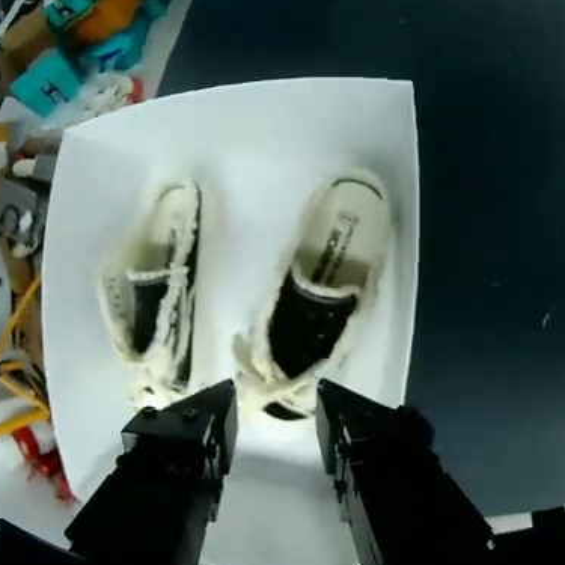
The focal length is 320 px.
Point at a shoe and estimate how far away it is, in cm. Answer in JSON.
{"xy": [302, 336], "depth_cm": 24.1}
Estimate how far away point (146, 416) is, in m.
0.082
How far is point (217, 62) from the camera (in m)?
0.346
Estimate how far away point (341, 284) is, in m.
0.277
